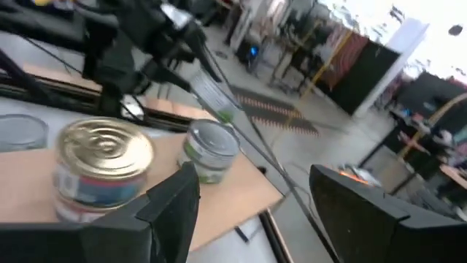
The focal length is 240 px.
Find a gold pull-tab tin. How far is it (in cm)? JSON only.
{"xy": [104, 146], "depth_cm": 22.3}
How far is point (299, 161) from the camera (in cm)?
278.9
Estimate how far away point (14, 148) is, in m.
0.409
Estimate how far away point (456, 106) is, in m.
2.222
